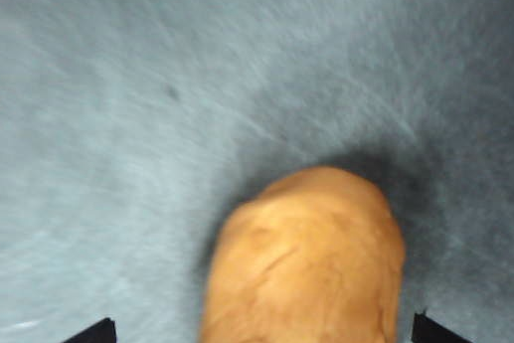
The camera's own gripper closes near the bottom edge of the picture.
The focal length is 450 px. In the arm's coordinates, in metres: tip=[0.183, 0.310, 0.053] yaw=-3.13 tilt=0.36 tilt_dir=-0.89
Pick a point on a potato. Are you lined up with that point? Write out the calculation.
Potato: pixel (299, 320)
Where the gripper would land: (266, 331)
Offset right in the image ≈ 0.012 m
Offset up in the image ≈ 0.010 m
Image right, in the arm's axes = (cos(yaw), sin(yaw)) = (cos(-3.13), sin(-3.13)) = (-1.000, -0.012)
Image up, in the arm's axes = (-sin(yaw), cos(yaw)) = (0.012, -1.000)
Move = offset right × image right + offset up × image up = 0.012 × (-1.000, -0.012) + 0.010 × (0.012, -1.000) = (-0.012, -0.010) m
Target = tip + move = (0.183, 0.310) + (-0.012, -0.010) = (0.171, 0.300) m
Distance to move = √((-0.012)² + (-0.010)²) = 0.016 m
Lined up (within 0.02 m)? 0.016 < 0.02, so yes
